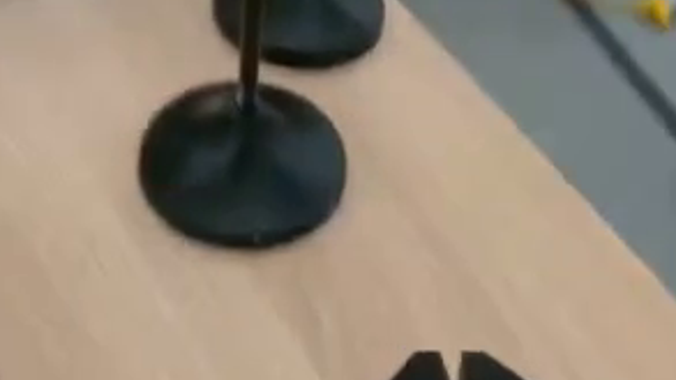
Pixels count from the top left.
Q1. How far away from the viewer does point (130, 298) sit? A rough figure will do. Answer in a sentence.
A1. Its depth is about 9 inches.

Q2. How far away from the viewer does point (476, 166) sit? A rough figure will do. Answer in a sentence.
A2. Its depth is about 11 inches.

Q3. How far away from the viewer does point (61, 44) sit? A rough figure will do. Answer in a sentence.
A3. Its depth is about 11 inches.

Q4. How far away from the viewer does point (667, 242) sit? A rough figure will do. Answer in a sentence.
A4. Its depth is about 62 inches.

